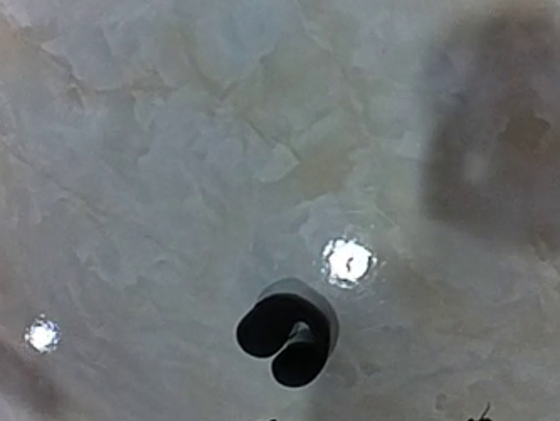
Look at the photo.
how far apart the black earbud seen at [286, 332] and the spot at [81, 19]
Answer in cm. Leave out the unit.
10.8

Tell me which of the spot at [456, 191] and the black earbud seen at [286, 332] sits nearer to the lens.
spot at [456, 191]

In this image, which is closer: the spot at [137, 196] or the spot at [283, 69]?
spot at [283, 69]

When you look at this photo, can you tell me which of the two, the spot at [81, 19] or the spot at [229, 386], is positioned farther away from the camera that took it?
spot at [229, 386]

What's the distance to the spot at [357, 231] from the camera position in cm? Leave out the unit.
14.7

Give the depth of the spot at [375, 186] relative to the camera. Answer in cm. Leave out the unit.
14.1

